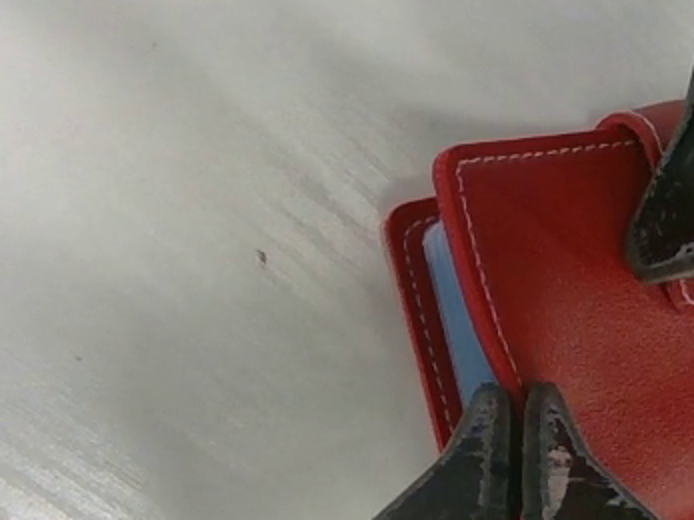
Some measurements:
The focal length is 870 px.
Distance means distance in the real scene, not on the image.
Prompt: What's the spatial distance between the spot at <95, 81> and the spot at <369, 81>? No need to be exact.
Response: 2 inches.

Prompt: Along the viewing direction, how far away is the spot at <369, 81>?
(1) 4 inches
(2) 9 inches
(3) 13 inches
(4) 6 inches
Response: (4) 6 inches

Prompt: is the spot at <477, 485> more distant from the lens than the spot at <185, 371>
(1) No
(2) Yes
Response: (1) No

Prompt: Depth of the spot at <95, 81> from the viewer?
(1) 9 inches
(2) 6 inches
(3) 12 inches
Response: (2) 6 inches

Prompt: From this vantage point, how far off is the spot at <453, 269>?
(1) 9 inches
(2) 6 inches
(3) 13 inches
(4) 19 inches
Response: (2) 6 inches

